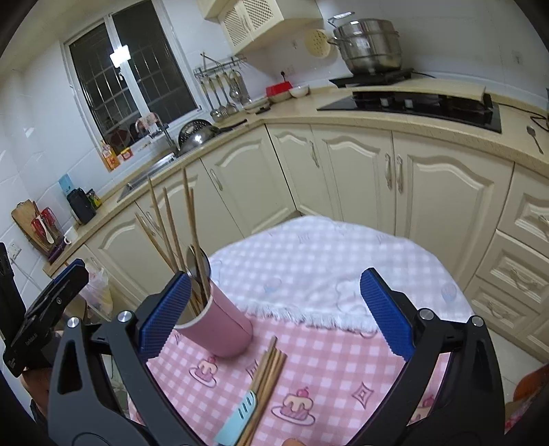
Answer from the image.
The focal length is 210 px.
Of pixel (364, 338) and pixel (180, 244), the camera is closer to pixel (364, 338).
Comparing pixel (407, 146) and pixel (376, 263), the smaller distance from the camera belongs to pixel (376, 263).
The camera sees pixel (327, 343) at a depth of 227 mm.
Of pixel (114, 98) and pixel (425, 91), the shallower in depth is pixel (425, 91).
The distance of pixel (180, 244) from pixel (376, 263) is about 1134 mm.
